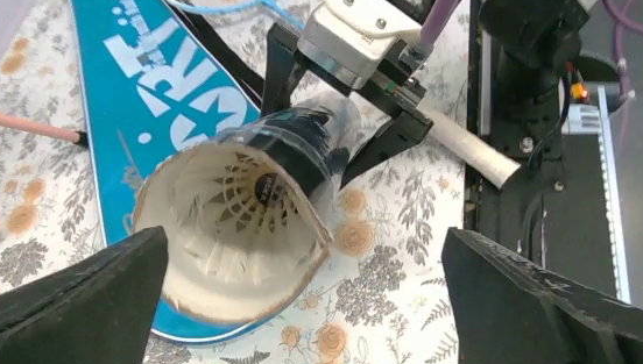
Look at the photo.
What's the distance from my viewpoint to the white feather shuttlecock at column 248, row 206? The camera is separated from the white feather shuttlecock at column 248, row 206 by 8 inches.
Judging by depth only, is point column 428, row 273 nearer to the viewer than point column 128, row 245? no
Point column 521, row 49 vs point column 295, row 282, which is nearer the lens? Of the two, point column 521, row 49 and point column 295, row 282, the one nearest the camera is point column 295, row 282.
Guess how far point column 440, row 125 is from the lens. Seen from the camera, point column 440, row 125 lies at a depth of 21 inches.
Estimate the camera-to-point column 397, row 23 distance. Along the camera's viewing axis, point column 397, row 23 is 10 inches out.
